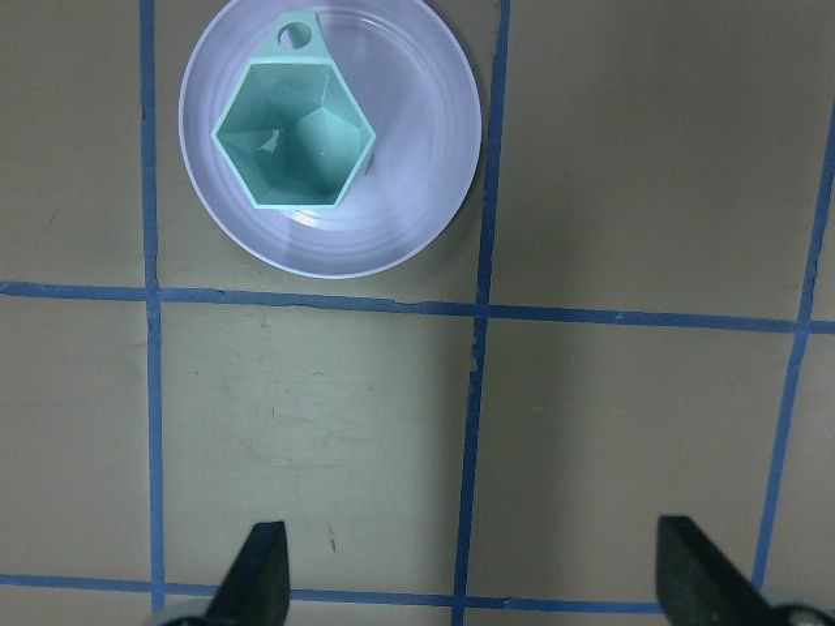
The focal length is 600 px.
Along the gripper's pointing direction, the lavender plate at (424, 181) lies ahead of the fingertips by 28.4 cm.
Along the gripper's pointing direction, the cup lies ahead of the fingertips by 28.2 cm.
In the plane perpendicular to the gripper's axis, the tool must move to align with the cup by 10.3 cm left and 15.1 cm up.
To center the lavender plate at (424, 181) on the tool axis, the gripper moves 1.2 cm left and 12.1 cm up.
